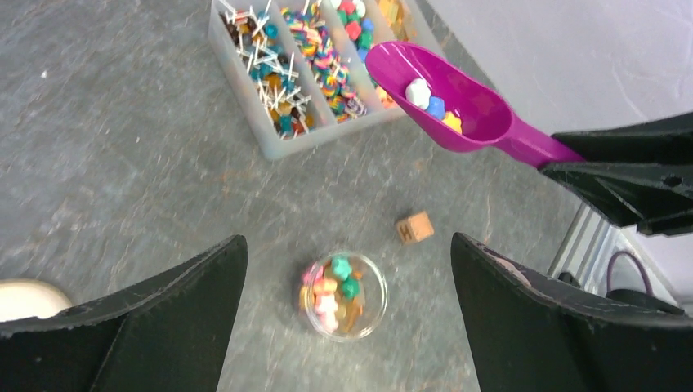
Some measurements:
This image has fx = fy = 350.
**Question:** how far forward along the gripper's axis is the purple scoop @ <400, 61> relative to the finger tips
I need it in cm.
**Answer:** About 16.7 centimeters.

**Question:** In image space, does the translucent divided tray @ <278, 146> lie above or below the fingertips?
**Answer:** In the photo, the translucent divided tray @ <278, 146> is above the fingertips.

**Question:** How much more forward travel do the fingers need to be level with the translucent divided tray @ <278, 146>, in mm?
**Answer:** 194 millimeters ahead.

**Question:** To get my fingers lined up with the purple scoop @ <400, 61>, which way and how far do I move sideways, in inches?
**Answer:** Roughly 1.6 inches to the right for the purple scoop @ <400, 61>.

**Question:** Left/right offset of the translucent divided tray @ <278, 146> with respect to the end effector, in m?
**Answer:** Probably 0.074 meters to the left.

